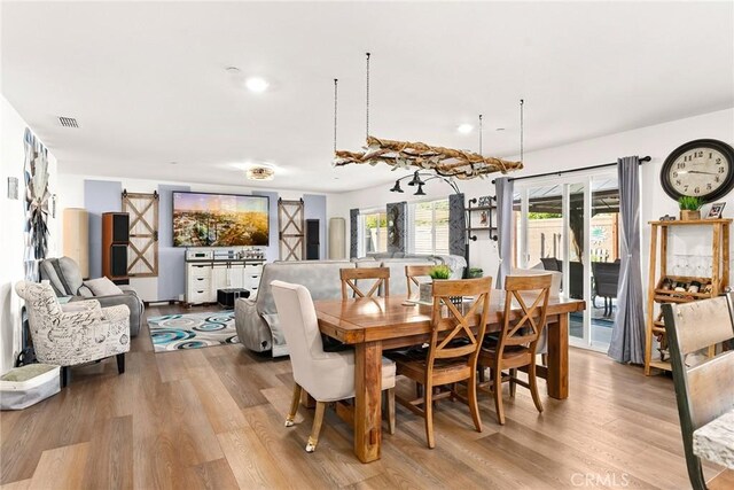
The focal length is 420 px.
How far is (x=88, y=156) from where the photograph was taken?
592cm

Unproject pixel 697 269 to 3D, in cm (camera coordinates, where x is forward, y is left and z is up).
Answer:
(393, -311, -23)

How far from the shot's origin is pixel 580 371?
4.05 m

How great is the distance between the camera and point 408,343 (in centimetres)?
262

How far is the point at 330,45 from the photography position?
100 inches

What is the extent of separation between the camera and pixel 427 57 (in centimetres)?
271

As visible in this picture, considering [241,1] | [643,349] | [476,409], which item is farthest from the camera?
[643,349]

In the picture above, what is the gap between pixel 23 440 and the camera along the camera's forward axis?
8.44ft

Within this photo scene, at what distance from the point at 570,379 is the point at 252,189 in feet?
24.3

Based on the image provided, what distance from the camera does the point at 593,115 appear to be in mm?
3928

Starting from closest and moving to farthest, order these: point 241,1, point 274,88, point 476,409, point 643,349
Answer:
point 241,1, point 476,409, point 274,88, point 643,349

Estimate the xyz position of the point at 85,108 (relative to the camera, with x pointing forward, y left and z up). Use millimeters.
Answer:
(3768, 2538, 1230)

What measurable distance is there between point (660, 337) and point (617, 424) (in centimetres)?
163

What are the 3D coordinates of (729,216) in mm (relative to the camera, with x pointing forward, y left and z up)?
(3740, -3248, 257)

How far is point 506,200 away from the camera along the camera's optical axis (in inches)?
223

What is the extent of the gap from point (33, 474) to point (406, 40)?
3.14 m

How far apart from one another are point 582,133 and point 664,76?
5.16ft

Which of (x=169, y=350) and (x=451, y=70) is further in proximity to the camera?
(x=169, y=350)

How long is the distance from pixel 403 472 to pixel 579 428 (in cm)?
132

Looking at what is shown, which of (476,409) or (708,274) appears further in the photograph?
(708,274)

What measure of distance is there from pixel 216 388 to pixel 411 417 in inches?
65.2

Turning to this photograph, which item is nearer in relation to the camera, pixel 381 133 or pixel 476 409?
pixel 476 409

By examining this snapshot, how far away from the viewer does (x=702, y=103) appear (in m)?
3.61
